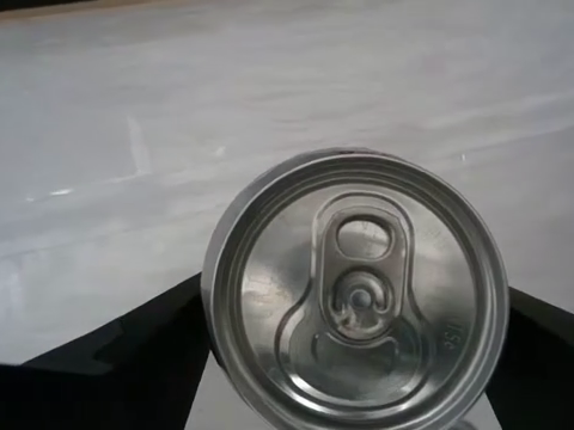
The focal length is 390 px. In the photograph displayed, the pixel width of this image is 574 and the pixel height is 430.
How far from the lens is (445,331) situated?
81 millimetres

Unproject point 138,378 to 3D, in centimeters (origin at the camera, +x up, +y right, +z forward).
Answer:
(-2.8, -2.5, 6.6)

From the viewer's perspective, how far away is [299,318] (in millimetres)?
85

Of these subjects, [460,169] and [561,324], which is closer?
[561,324]

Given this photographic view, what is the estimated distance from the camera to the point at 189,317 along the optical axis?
0.278 ft

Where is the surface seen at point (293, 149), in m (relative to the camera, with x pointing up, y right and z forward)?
(0.033, 0.003, 0.195)

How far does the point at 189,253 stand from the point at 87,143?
0.07m

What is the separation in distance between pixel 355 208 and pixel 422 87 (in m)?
0.15

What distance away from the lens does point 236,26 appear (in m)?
0.20

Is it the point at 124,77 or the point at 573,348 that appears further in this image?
the point at 124,77

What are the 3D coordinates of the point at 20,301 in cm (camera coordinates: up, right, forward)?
(-4.0, -12.2, 17.7)

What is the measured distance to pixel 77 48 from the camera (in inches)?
7.49

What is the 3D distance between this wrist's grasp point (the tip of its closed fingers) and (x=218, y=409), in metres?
0.11

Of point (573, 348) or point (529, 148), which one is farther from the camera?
point (529, 148)

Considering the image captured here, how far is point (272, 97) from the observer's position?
197 millimetres

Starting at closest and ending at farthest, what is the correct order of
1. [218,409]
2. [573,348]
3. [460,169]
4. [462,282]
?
[573,348] → [462,282] → [218,409] → [460,169]

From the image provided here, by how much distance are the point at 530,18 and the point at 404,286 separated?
213mm

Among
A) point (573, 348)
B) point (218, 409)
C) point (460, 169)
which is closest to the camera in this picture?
point (573, 348)

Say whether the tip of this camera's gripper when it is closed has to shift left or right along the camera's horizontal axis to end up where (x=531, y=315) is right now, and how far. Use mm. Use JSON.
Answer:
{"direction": "right", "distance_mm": 35}

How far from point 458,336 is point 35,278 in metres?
0.18

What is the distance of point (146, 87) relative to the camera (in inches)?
7.54

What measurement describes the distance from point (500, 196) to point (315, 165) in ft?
0.52

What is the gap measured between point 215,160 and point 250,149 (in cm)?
1.8

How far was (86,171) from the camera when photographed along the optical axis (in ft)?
0.61

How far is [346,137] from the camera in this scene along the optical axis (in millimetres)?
198

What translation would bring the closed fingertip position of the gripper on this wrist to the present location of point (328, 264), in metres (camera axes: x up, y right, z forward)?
(0.009, -0.003, -0.023)

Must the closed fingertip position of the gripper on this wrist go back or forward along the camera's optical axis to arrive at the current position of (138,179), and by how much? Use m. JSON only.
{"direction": "forward", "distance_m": 0.078}
